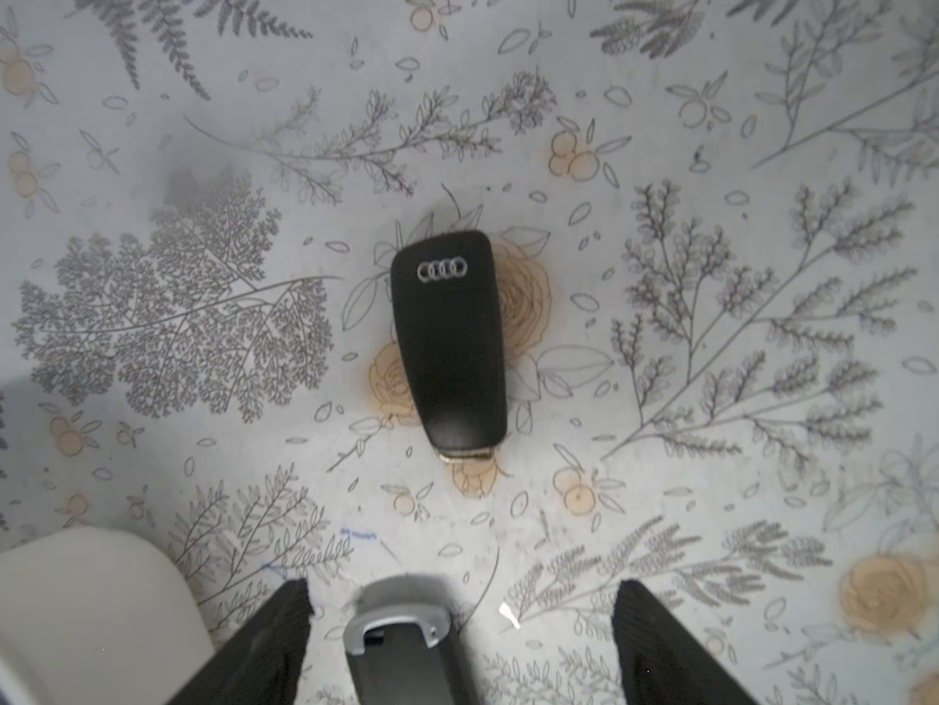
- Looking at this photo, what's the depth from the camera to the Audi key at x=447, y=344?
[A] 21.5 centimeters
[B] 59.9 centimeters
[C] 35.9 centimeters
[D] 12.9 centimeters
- D
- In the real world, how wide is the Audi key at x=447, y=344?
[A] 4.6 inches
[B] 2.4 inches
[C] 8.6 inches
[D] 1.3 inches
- D
